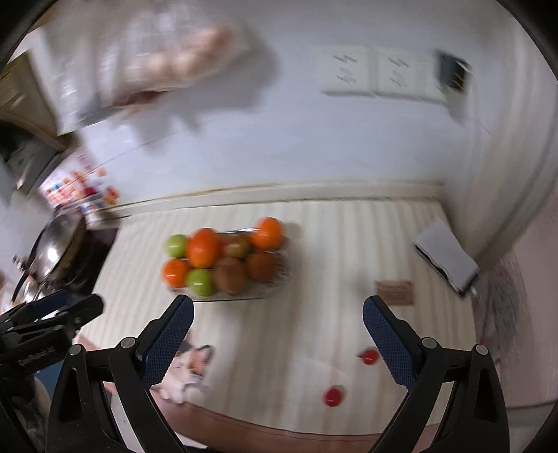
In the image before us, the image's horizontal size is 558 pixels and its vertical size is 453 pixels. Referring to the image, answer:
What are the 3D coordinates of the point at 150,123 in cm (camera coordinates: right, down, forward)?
(-28.7, -25.6, 37.7)

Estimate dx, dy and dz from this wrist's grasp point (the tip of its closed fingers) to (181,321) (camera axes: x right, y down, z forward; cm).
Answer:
(-4.9, 0.5, -3.4)

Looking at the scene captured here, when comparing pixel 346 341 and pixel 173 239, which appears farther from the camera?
pixel 173 239

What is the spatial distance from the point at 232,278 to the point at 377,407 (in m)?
0.330

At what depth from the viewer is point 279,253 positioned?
0.420 metres

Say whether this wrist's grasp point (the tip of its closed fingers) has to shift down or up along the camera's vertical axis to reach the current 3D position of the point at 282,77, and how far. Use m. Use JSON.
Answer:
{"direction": "up", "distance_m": 0.306}

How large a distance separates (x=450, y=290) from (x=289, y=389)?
0.344 metres

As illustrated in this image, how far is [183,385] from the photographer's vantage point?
30.8 cm

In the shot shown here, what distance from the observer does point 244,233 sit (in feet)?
1.356

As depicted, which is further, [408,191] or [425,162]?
[408,191]

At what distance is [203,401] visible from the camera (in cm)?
28.7

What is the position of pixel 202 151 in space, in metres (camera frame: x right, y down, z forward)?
(-0.172, -0.193, 0.444)

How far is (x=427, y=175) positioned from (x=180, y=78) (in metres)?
0.527

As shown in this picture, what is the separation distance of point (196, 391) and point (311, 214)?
441mm

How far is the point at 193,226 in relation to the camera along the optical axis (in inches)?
21.43

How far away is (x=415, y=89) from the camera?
0.829ft

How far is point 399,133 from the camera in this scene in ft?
1.117

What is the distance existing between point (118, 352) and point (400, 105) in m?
0.461

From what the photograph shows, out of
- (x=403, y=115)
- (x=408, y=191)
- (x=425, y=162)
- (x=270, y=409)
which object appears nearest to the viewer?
(x=270, y=409)

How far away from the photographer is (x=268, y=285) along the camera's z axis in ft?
1.252

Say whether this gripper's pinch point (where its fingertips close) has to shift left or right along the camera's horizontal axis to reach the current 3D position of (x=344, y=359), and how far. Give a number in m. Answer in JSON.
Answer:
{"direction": "right", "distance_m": 0.106}

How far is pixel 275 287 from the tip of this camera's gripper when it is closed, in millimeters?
264

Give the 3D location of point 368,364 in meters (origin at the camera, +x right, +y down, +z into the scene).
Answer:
(0.144, 0.203, 0.281)

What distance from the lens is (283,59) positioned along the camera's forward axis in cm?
26.3

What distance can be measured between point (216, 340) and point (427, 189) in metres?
0.564

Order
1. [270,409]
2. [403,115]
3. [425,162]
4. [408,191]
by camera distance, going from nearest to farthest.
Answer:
[270,409] < [403,115] < [425,162] < [408,191]

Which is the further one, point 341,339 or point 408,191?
point 408,191
